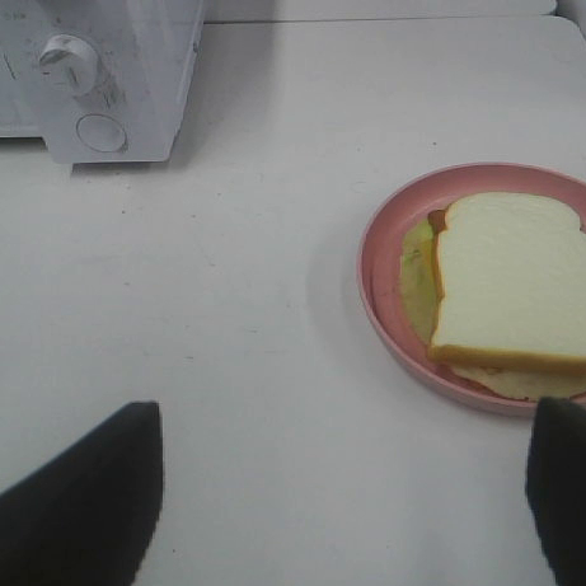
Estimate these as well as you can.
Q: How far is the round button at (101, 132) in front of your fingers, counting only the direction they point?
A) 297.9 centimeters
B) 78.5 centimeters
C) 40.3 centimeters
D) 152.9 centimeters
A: C
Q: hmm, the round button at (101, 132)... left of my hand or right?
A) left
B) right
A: A
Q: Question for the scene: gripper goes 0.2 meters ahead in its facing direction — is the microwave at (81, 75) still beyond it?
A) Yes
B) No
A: A
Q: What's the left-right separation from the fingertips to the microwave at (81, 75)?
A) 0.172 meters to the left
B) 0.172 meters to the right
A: A
